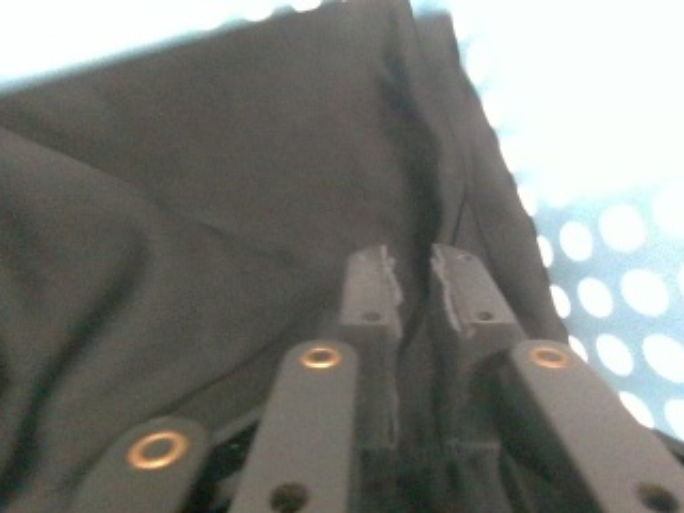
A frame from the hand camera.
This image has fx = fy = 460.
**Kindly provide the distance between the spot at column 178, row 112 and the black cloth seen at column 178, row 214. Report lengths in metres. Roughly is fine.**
0.03 m.

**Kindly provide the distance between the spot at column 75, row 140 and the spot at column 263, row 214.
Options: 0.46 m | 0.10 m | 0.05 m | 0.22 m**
0.05 m

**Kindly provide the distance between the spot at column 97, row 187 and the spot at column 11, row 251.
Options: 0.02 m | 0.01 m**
0.02 m

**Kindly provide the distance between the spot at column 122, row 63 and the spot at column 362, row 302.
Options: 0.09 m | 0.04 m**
0.09 m

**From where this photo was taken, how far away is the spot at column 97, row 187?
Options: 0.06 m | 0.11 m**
0.11 m

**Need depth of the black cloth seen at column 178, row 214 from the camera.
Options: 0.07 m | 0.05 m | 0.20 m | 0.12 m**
0.12 m

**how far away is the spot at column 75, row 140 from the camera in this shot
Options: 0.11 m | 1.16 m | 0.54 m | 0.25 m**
0.11 m

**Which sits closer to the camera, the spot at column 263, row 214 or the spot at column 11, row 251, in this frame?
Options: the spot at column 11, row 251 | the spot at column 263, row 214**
the spot at column 11, row 251

